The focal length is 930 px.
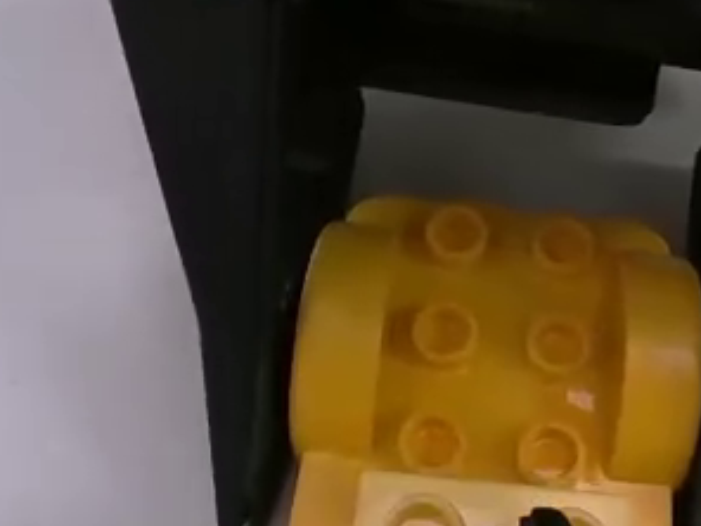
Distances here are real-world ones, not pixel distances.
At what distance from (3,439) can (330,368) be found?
6.0cm

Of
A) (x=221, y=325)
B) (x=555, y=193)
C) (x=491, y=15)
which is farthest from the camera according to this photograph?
(x=555, y=193)

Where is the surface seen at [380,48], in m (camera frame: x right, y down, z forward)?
(0.005, -0.032, 0.141)

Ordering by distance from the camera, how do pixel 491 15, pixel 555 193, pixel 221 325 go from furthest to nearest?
pixel 555 193 > pixel 221 325 > pixel 491 15

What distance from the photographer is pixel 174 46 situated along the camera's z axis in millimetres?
109

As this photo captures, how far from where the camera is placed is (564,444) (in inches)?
4.52

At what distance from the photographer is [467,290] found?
12.1cm

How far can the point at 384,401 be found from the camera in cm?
11.8

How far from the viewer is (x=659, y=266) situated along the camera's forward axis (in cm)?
12.1

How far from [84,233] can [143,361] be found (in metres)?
0.027

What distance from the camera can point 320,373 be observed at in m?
0.118

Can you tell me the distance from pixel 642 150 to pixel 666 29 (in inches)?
2.99

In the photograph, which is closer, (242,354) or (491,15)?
(491,15)

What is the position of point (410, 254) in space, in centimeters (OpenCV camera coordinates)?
(0.8, -0.1, 12.3)

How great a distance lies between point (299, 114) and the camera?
12.0 centimetres

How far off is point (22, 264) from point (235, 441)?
0.191 feet

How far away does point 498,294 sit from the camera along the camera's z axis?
121 mm

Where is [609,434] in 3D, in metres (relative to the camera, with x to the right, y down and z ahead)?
(0.033, 0.022, 0.114)

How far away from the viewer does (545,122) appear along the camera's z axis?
0.568ft

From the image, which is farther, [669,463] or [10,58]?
[10,58]

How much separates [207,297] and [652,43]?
0.203 ft
